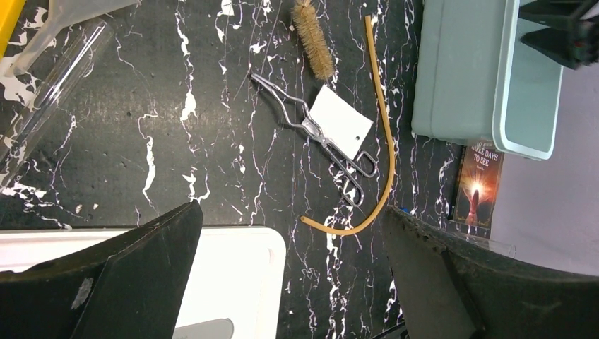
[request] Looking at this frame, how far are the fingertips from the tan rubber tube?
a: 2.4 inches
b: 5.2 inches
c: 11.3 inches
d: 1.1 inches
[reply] c
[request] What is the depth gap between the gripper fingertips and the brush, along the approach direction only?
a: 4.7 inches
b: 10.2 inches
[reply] b
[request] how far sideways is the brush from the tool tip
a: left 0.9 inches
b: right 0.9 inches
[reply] b
